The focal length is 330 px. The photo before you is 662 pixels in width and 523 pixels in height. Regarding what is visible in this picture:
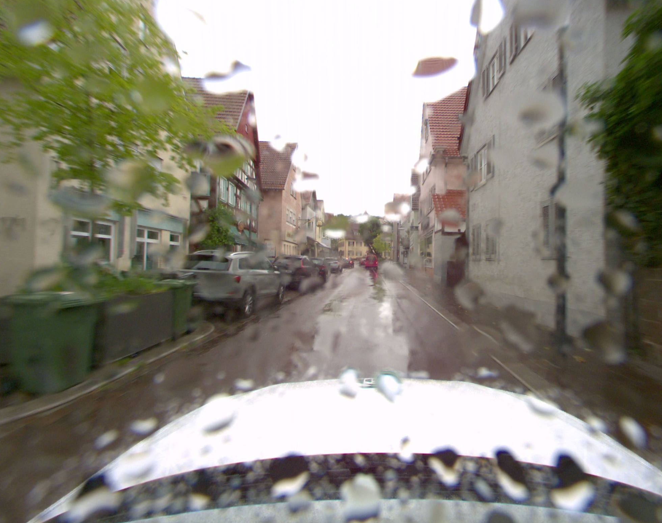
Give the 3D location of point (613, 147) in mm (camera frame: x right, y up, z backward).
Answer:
(3479, 1385, -3601)

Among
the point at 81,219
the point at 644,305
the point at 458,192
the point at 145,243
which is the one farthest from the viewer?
the point at 458,192

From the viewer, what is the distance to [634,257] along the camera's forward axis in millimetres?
4181

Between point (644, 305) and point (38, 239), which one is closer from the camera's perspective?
point (644, 305)

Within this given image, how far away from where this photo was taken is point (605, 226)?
4793mm

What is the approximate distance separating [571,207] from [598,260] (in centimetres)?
120

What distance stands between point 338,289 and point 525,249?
9479mm

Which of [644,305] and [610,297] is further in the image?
[610,297]

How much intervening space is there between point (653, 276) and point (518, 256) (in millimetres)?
3868

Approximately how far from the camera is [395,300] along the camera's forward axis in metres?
11.2

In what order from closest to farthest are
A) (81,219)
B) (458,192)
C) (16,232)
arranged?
(16,232), (81,219), (458,192)

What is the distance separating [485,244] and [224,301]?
7.85 meters

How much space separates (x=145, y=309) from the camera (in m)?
5.35

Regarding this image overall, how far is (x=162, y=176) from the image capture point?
5460mm

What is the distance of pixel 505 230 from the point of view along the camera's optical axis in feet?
27.8

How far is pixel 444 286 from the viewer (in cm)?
1593

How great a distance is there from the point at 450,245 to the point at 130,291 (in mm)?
14765

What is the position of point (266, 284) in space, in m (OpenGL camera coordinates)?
(-1.82, -0.67, -9.84)

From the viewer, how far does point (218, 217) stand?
1698 cm

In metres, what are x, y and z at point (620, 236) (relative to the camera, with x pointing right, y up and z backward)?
(4.33, 0.37, -4.39)

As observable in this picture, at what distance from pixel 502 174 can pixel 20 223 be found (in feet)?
39.6

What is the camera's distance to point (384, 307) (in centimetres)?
986

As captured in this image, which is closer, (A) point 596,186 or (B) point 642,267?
(B) point 642,267
